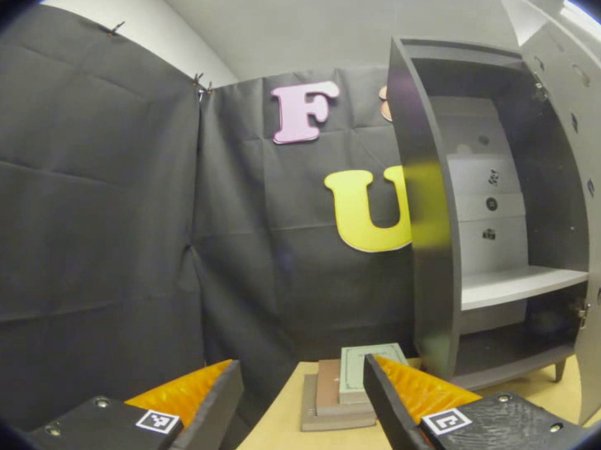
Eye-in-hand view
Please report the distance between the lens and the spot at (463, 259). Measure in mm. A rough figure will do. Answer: The z-distance from the camera to the spot at (463, 259) is 651 mm.
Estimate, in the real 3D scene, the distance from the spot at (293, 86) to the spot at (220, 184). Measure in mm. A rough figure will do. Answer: Between the spot at (293, 86) and the spot at (220, 184), the distance is 611 mm.
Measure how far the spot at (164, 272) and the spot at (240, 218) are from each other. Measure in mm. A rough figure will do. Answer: distance from the spot at (164, 272) to the spot at (240, 218) is roughly 359 mm
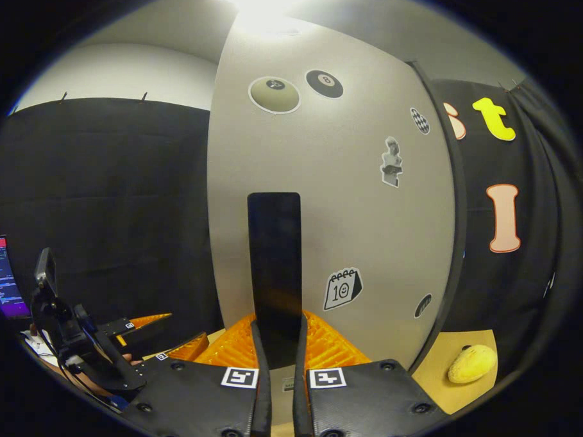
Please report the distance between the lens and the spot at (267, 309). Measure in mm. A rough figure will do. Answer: The z-distance from the camera to the spot at (267, 309) is 116 mm.
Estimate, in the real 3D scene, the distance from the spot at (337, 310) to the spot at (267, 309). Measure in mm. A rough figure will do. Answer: Between the spot at (337, 310) and the spot at (267, 309), the distance is 99 mm.
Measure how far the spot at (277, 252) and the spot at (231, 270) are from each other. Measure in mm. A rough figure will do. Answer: distance from the spot at (277, 252) to the spot at (231, 270) is roughly 46 mm
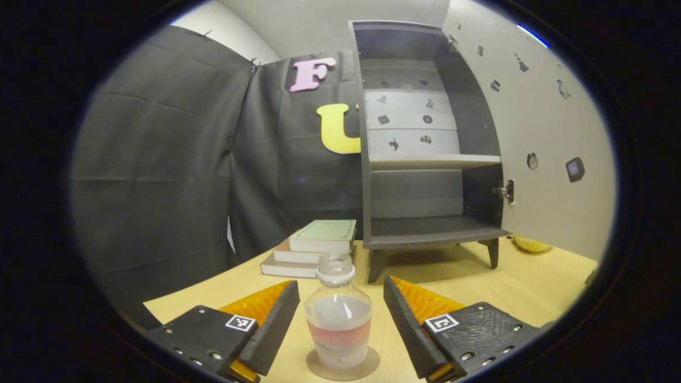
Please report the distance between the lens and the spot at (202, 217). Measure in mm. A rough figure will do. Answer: The z-distance from the camera to the spot at (202, 217) is 730 mm.
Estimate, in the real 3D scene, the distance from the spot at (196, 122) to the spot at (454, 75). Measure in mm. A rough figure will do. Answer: Between the spot at (196, 122) and the spot at (454, 75), the distance is 1222 mm.
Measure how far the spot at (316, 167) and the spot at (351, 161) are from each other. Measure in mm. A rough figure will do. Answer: distance from the spot at (316, 167) to the spot at (351, 161) is roughly 174 mm
